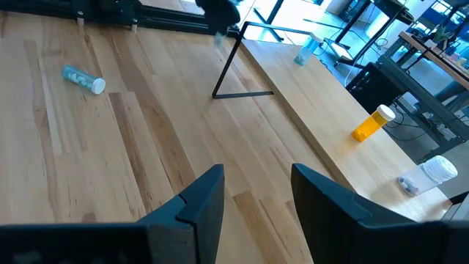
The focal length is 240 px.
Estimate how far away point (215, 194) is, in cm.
7.9
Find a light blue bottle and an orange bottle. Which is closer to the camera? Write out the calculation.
Light blue bottle: at (93, 83), depth ≈ 39.1 cm
Orange bottle: at (383, 116), depth ≈ 33.9 cm
Depths: 33.9 < 39.1
Closer to the camera: orange bottle
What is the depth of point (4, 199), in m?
0.263
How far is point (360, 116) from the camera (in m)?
0.435
